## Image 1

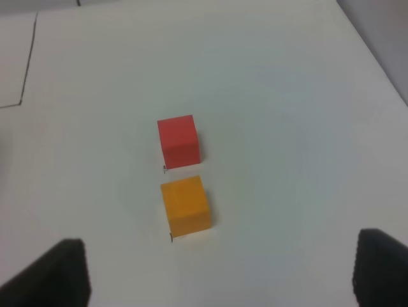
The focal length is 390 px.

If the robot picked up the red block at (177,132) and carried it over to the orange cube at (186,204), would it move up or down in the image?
Down

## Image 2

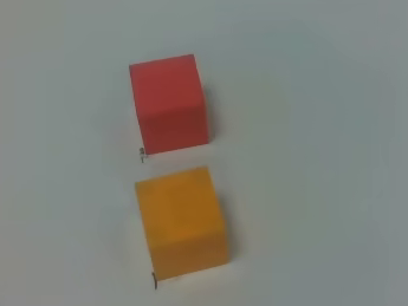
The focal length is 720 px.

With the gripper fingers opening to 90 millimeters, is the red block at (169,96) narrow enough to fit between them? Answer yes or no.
Yes

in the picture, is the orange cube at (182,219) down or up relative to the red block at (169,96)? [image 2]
Down

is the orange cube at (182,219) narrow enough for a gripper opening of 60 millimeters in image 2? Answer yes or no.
Yes

